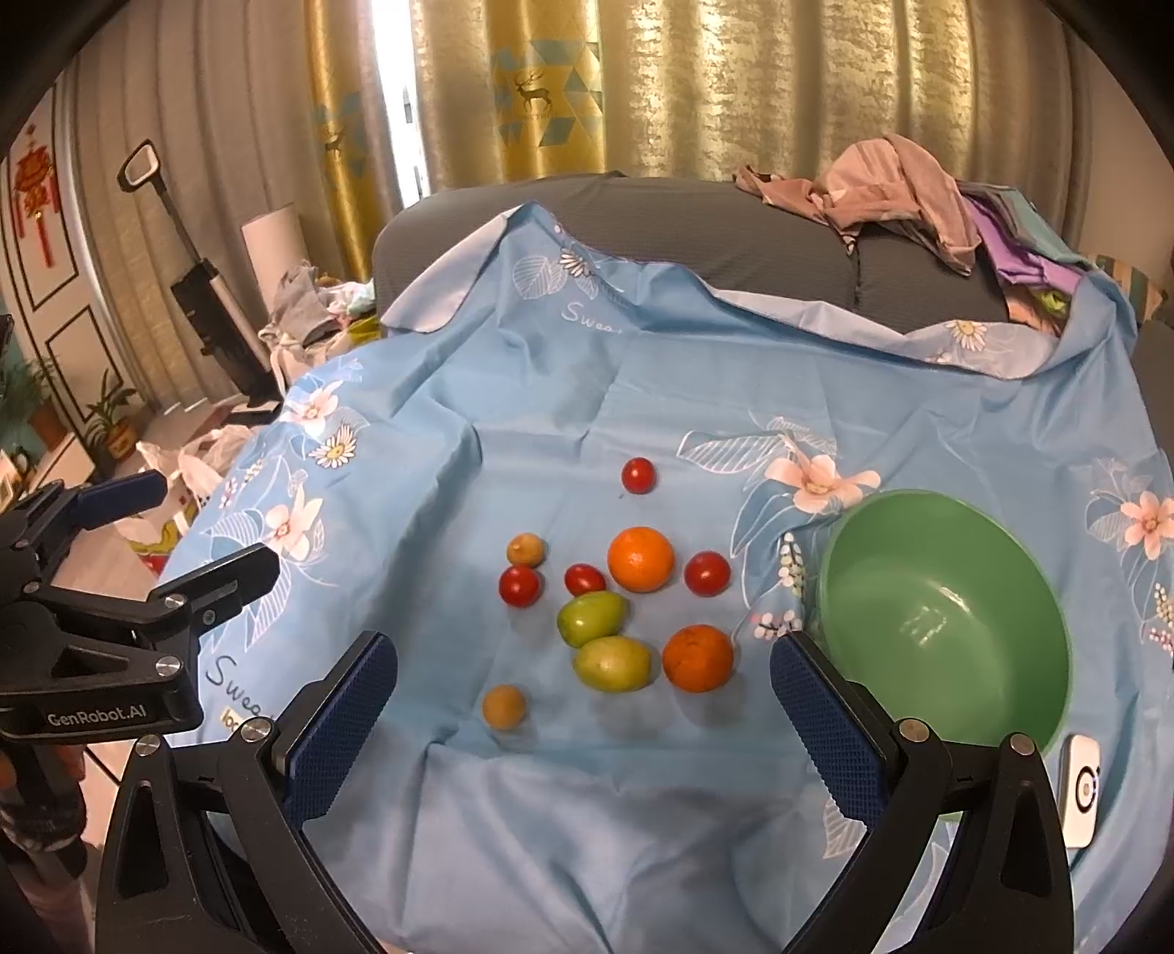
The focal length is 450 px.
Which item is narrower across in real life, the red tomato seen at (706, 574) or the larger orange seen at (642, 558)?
red tomato
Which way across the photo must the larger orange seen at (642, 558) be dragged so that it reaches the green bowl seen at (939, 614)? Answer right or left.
right
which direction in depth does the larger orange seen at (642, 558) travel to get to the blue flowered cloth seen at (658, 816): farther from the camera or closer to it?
closer
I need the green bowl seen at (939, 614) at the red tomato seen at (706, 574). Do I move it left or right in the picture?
left
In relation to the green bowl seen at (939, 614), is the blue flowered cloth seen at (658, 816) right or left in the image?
left
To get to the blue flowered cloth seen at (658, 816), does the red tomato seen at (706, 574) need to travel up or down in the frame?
down
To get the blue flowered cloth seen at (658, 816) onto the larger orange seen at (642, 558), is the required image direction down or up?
up
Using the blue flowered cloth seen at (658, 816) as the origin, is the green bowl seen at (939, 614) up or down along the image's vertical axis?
up
